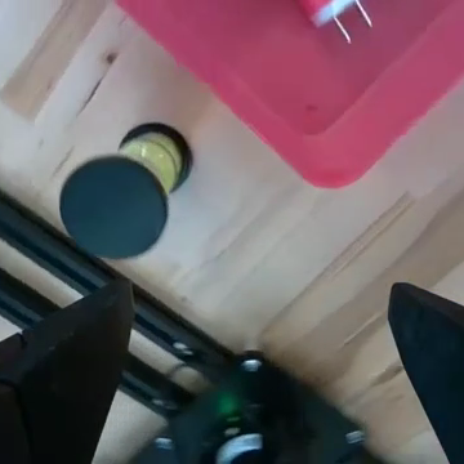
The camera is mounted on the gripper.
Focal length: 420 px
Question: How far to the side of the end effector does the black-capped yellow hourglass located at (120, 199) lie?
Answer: 5.3 cm to the left

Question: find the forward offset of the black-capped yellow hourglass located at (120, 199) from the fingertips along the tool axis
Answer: 7.0 cm

